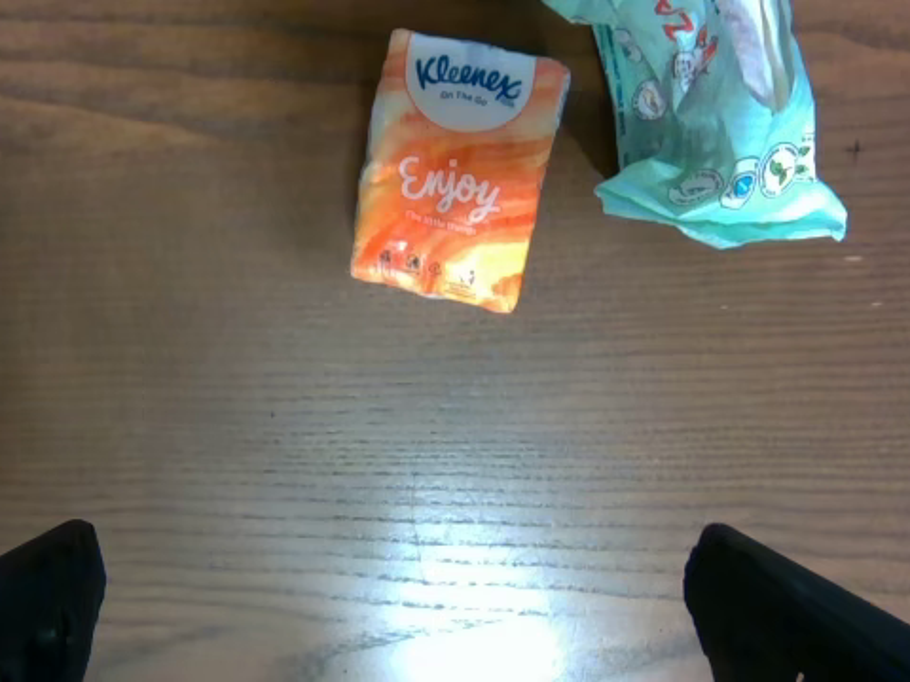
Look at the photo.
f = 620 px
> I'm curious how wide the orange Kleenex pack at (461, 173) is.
5.2 cm
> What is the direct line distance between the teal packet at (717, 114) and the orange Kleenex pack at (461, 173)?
6.7 cm
